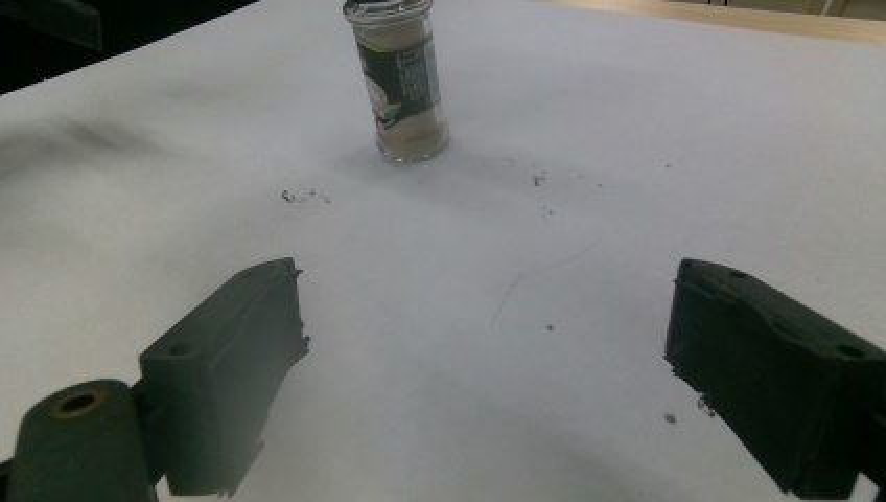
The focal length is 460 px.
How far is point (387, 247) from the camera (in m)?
0.203
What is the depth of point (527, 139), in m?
0.251
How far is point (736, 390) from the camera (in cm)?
7.6
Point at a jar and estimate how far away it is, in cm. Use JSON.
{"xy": [389, 21], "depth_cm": 19.8}
